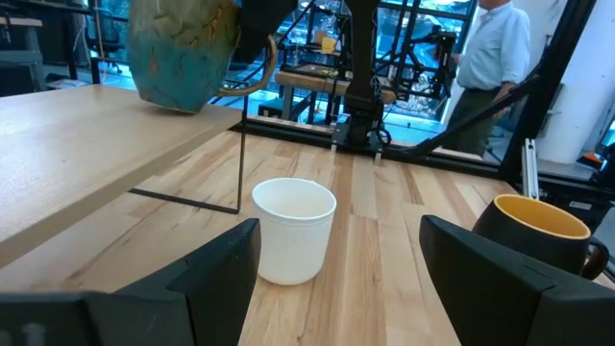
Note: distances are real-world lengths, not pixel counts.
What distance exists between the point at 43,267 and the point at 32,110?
154 mm

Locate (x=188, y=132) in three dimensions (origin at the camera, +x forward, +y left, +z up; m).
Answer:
(0.281, 0.110, 0.040)

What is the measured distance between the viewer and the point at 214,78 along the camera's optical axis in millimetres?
303

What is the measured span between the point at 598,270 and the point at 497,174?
43.6 cm

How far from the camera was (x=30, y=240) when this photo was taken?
13.9 cm

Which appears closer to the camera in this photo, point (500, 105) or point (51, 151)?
point (51, 151)

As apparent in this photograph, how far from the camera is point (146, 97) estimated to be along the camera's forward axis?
11.30 inches

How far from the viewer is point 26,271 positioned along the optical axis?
0.982 feet

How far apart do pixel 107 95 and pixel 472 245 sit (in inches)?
16.02

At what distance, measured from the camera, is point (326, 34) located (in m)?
2.879

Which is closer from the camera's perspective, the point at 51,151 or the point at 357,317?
the point at 51,151

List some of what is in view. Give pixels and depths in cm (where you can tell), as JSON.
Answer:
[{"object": "person", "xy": [490, 58]}, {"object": "white mug", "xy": [293, 231], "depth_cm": 28.9}, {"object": "olive-tan mug", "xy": [184, 52], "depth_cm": 27.4}]

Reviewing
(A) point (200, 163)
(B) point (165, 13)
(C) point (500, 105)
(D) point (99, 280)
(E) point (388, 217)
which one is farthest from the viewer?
(C) point (500, 105)

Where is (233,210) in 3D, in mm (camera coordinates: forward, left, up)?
(450, 112, -49)

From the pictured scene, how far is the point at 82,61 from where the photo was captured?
3200 mm

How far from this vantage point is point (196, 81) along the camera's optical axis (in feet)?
0.977

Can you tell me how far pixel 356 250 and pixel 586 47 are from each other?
4.014 m

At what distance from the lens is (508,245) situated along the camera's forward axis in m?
0.316
